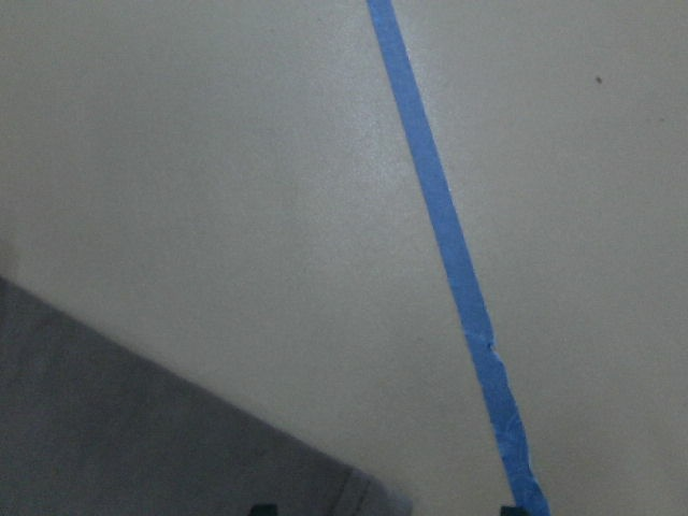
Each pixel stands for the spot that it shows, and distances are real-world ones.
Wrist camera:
how far apart the spot at column 501, row 328 and the spot at column 596, row 205 -> 6.0 cm
How far is it from the spot at column 362, row 374 over to the spot at column 589, row 411? -> 7.7 cm
Can you tell how far the spot at column 589, row 411 is from the camera? -> 16.6 cm
The spot at column 362, row 374 is how far from the camera? -> 17.2 cm
Please report the distance between the lens and the spot at column 256, row 337. -> 17.7 cm
